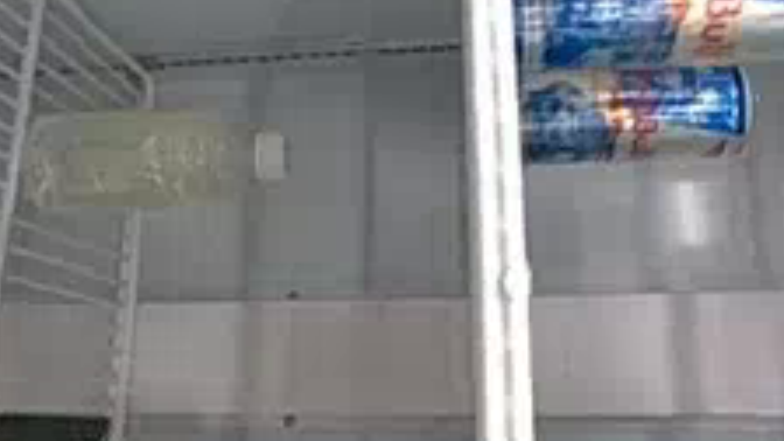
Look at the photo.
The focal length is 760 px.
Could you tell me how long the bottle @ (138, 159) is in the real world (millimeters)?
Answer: Best guess, 152 mm.
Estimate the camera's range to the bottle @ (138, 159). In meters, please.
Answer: Somewhere near 0.440 m.
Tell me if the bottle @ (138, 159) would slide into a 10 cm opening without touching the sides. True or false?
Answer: true
